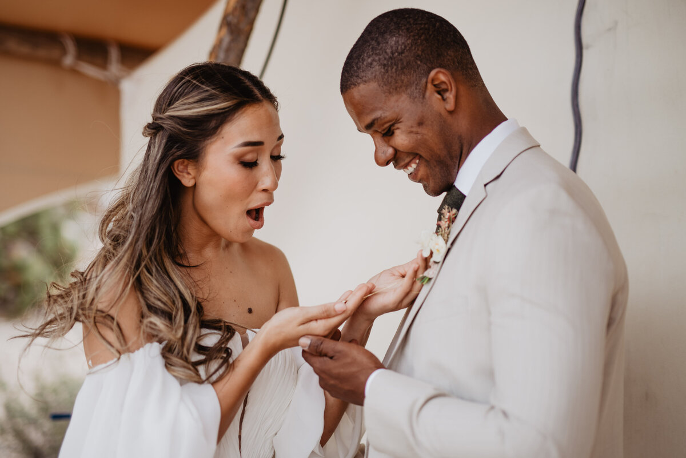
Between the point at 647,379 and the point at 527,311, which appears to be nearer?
the point at 527,311

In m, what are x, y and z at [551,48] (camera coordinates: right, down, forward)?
(0.98, -0.85, 2.71)

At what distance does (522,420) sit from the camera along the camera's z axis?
125cm

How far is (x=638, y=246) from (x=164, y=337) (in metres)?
1.80

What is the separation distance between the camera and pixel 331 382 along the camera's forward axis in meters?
1.68

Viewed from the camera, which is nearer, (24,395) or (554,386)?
(554,386)

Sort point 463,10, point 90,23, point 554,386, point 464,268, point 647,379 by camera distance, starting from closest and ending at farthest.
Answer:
point 554,386 < point 464,268 < point 647,379 < point 463,10 < point 90,23

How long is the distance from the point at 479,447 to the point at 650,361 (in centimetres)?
124

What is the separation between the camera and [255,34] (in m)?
4.66

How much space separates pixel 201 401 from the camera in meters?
1.79

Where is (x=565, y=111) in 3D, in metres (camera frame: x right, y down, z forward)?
(1.00, -0.53, 2.61)

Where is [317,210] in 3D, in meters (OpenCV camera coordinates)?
(-0.18, -0.13, 4.04)

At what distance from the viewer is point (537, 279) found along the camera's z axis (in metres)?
1.28

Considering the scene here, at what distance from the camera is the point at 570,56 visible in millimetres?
2621

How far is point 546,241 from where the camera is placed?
1.30 meters

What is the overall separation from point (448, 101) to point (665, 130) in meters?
1.11

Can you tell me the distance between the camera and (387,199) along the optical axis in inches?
139

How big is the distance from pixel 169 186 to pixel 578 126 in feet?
5.63

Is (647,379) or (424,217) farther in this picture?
(424,217)

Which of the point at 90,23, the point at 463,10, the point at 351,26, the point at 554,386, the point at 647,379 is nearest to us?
the point at 554,386

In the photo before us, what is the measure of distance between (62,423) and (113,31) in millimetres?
3855

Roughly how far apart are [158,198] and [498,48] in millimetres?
1913

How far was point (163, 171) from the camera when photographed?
2064 mm
